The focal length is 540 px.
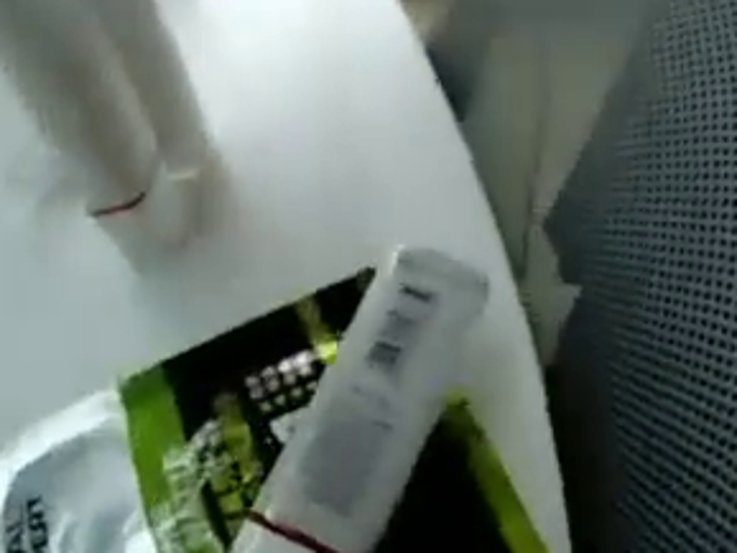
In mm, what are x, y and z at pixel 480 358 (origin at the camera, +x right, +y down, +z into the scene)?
(35, 24, 162)

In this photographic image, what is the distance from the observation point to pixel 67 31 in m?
0.127

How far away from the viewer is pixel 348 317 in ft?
0.558

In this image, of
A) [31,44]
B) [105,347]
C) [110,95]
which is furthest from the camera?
[105,347]

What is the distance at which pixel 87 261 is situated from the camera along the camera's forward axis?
0.667ft

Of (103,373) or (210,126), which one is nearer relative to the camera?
(103,373)

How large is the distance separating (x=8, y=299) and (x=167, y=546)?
14.0 cm

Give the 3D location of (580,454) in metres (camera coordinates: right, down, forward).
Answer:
(0.067, 0.050, 0.151)

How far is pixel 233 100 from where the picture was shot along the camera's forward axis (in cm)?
26.9

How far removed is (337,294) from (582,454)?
0.306 ft

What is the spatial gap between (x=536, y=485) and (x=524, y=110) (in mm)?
191

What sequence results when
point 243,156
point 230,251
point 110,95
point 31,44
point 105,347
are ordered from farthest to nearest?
point 243,156 → point 230,251 → point 105,347 → point 110,95 → point 31,44

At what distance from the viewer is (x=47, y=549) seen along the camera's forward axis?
0.407 ft

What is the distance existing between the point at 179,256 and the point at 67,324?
0.051m

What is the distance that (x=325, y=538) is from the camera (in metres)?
0.101

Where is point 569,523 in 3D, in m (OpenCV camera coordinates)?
(0.061, 0.066, 0.136)

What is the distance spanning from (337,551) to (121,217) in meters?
0.134

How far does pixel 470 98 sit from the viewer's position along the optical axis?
286mm

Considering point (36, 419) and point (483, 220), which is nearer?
point (36, 419)

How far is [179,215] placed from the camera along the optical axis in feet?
0.648

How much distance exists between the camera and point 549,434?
0.145 meters

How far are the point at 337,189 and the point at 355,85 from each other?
81 millimetres

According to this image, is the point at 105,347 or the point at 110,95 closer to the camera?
the point at 110,95
